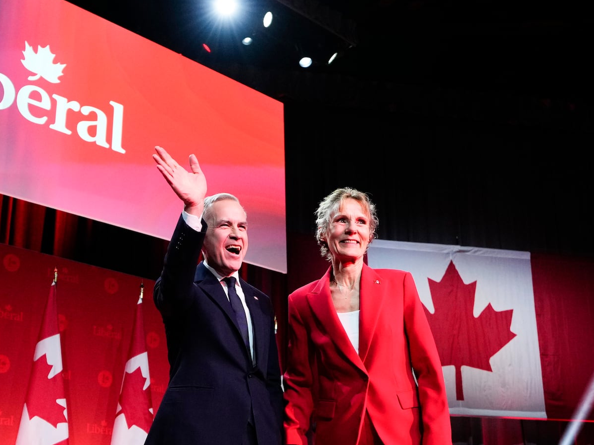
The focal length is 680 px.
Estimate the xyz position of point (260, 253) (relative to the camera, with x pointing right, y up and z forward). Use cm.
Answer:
(-21, -18, 382)

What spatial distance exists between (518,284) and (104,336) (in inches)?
131

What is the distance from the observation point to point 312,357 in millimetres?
2176

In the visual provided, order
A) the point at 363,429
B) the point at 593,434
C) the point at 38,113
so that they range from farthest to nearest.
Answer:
the point at 593,434 > the point at 38,113 > the point at 363,429

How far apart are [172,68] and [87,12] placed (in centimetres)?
54

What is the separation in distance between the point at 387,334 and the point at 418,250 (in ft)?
11.6

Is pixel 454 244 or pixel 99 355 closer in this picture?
pixel 99 355

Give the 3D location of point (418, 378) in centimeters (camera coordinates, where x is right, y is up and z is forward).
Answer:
(37, -47, 207)

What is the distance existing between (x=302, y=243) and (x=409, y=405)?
3333 mm

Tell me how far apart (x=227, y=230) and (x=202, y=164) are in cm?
177

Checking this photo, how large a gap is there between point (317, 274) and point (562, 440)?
252 cm

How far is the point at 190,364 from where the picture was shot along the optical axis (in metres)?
1.84

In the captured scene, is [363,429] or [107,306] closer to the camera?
[363,429]

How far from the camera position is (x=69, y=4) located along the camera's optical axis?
3436 mm

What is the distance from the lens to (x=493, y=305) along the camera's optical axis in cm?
555

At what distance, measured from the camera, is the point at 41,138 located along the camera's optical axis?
3098 mm

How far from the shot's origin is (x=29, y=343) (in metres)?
4.18

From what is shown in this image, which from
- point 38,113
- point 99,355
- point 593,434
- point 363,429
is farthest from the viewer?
point 593,434

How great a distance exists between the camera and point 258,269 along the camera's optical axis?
17.6 ft

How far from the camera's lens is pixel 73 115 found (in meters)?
3.27

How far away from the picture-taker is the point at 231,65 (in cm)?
563

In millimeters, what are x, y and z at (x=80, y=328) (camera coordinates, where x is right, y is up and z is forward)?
(-1438, -704, 4459)

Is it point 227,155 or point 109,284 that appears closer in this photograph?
point 227,155
